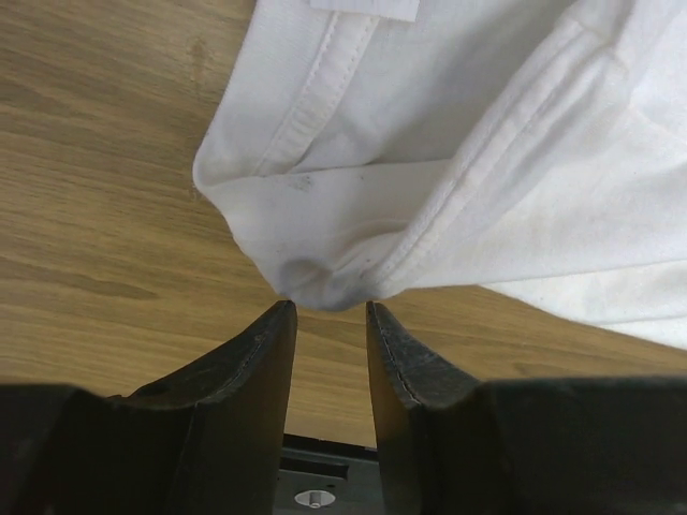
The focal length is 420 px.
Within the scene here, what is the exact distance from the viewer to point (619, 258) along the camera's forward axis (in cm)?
14.3

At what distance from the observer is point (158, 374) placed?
212 mm

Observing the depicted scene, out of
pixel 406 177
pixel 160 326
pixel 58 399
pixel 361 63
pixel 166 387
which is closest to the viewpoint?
pixel 58 399

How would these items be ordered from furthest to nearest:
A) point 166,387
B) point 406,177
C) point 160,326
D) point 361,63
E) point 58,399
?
point 160,326
point 406,177
point 361,63
point 166,387
point 58,399

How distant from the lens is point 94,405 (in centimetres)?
3.6

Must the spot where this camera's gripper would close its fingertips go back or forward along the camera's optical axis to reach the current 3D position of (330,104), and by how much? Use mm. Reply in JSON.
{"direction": "back", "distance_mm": 35}

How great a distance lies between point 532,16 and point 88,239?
15.9 cm

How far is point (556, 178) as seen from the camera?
0.412 feet

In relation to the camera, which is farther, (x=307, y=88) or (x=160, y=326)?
(x=160, y=326)

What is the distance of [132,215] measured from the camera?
0.147 m

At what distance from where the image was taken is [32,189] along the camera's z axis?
5.49 inches

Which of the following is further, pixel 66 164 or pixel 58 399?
pixel 66 164

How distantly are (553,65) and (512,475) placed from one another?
92 mm

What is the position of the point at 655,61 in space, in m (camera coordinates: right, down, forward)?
(0.077, -0.050, 0.104)

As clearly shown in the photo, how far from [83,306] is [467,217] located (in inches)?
6.38

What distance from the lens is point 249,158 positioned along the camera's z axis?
127 millimetres

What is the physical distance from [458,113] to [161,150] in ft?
0.299

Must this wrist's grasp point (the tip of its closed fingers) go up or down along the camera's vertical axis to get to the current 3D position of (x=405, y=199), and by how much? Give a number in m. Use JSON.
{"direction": "up", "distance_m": 0.037}

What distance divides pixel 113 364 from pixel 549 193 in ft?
0.680

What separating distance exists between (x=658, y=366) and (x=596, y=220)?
0.419 feet

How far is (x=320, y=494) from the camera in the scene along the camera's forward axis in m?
0.318

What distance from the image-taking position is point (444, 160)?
0.130 metres

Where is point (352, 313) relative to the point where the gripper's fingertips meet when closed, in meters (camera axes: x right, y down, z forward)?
(0.008, 0.006, 0.033)

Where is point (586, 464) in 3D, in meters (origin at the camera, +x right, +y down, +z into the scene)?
(0.018, 0.015, 0.030)

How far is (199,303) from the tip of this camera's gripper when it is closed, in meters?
0.063

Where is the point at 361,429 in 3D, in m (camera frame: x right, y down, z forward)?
(0.009, 0.101, 0.254)

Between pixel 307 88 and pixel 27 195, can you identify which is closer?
pixel 307 88
